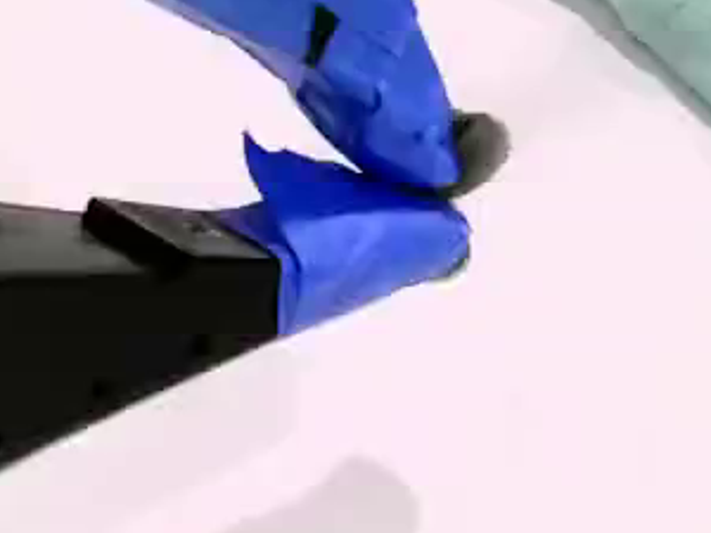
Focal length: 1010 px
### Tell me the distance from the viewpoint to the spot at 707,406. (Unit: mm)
The camera is 148 millimetres from the spot at 707,406.

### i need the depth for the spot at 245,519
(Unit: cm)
Depth: 15.0 centimetres.

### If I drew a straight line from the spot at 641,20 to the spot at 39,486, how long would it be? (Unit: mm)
~149 millimetres

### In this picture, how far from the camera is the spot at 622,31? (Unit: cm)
23.2 centimetres or so.

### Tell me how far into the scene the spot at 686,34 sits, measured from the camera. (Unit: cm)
The camera is 20.0 centimetres from the spot at 686,34.

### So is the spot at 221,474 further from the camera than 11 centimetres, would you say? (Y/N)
Y.

